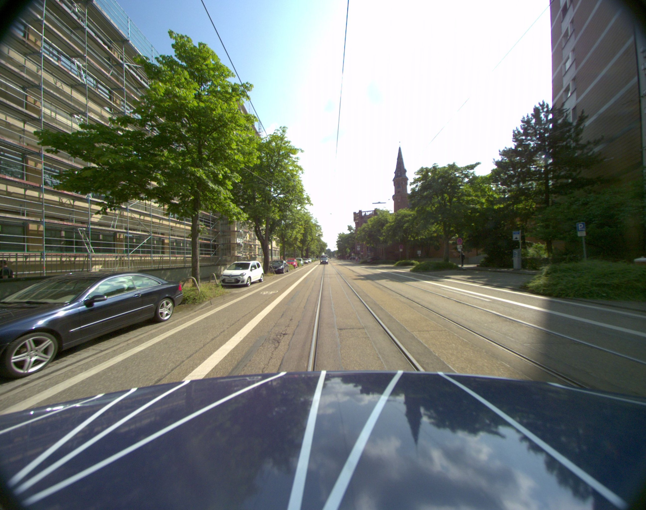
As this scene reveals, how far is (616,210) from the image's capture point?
12502 mm

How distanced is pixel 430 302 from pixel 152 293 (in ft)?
26.8

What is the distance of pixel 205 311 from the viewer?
7729 millimetres

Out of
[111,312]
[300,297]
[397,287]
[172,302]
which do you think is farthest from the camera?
[397,287]

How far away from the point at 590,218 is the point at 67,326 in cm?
2270

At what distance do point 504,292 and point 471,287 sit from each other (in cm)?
174

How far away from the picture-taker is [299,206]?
2375 cm

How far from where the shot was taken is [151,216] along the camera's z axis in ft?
73.1

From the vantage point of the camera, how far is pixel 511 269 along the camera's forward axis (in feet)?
59.3

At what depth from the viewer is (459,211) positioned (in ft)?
58.8

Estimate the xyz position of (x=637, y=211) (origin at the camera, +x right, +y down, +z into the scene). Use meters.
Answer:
(16.40, -2.40, 11.89)

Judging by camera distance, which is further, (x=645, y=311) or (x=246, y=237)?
(x=246, y=237)

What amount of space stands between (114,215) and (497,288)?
28.1 meters

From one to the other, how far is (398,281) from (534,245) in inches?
572

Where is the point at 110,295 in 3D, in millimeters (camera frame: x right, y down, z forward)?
(-4703, 847, 4995)

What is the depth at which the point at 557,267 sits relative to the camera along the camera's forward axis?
16079mm

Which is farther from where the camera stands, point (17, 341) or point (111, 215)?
point (111, 215)

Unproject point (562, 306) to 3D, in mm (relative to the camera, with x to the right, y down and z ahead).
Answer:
(7276, 1502, 6934)

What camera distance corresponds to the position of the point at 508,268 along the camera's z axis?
62.7ft

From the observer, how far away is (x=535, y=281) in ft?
39.0

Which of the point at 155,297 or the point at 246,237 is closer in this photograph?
the point at 155,297

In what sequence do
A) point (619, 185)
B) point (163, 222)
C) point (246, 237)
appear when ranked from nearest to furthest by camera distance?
point (619, 185), point (163, 222), point (246, 237)

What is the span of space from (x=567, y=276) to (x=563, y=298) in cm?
715
